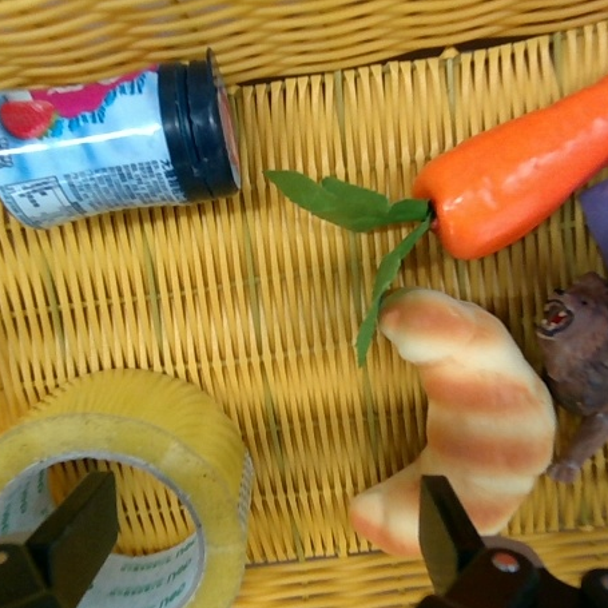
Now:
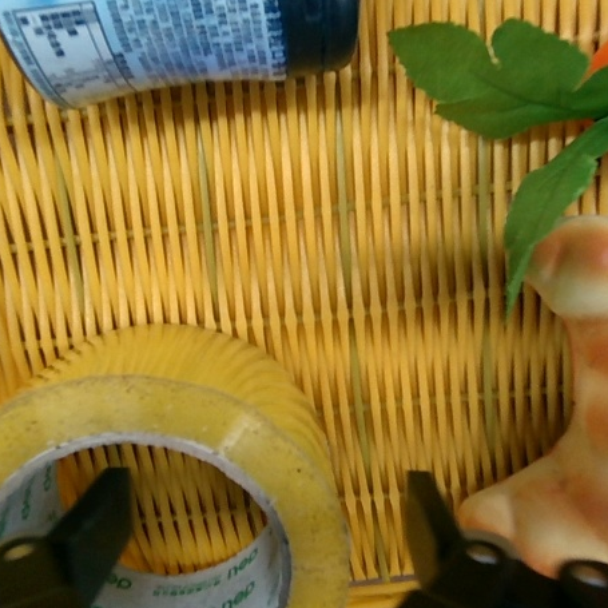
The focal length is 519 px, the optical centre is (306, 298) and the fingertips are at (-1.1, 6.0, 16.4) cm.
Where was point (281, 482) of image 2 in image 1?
[193, 484]
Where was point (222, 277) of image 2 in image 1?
[165, 332]
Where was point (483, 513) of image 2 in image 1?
[362, 508]
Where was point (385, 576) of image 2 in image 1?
[301, 557]
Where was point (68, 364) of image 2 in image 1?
[55, 398]
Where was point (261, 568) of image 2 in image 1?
[197, 549]
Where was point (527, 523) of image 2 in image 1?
[390, 514]
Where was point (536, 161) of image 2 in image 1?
[393, 244]
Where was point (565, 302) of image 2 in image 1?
[404, 352]
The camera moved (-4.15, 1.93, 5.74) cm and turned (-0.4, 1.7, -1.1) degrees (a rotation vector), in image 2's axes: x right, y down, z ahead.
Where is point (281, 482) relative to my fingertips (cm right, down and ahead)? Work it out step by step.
In image 1: (193, 484)
Lens distortion: small
Corrected for the turn = (193, 484) rotated by (0.4, -1.7, 1.1) degrees = (174, 479)
Shift in x = 174 − 281 = -107 px
Pixels from centre = 174 − 306 = -132 px
Depth = (focal length × move right − pixels from centre × move ahead) ÷ shift = (519 × (-4.15) − (-132) × 5.74) ÷ (-107) = (-2153.85 − (-757.68)) ÷ (-107) = -1396.17 ÷ (-107) = 13.0 cm
Right of the camera = (x − centre x) × depth ÷ focal length = (281 − 306) × 13.0 ÷ 519 = -0.6 cm
Down from the camera = (y − centre y) × depth ÷ focal length = (482 − 298) × 13.0 ÷ 519 = 4.6 cm
Offset = (right, down, depth) − fingertips = (-0.6, 4.6, 13.0) − (-1.1, 6.0, 16.4) = (0.5, -1.4, -3.4) cm
Between the fingers? maybe
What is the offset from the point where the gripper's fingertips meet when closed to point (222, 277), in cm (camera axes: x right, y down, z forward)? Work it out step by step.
In image 1: (165, 332)
Lens distortion: small
Corrected for the turn = (165, 332) rotated by (0.4, -1.7, 1.1) degrees = (148, 326)
Shift in x = 148 − 222 = -74 px
Pixels from centre = 148 − 306 = -158 px
Depth = (focal length × move right − pixels from centre × move ahead) ÷ shift = (519 × (-4.15) − (-158) × 5.74) ÷ (-74) = (-2153.85 − (-906.92)) ÷ (-74) = -1246.93 ÷ (-74) = 16.9 cm
Right of the camera = (x − centre x) × depth ÷ focal length = (222 − 306) × 16.9 ÷ 519 = -2.7 cm
Down from the camera = (y − centre y) × depth ÷ focal length = (277 − 298) × 16.9 ÷ 519 = -0.7 cm
Offset = (right, down, depth) − fingertips = (-2.7, -0.7, 16.9) − (-1.1, 6.0, 16.4) = (-1.6, -6.7, 0.5) cm
Between the fingers? no
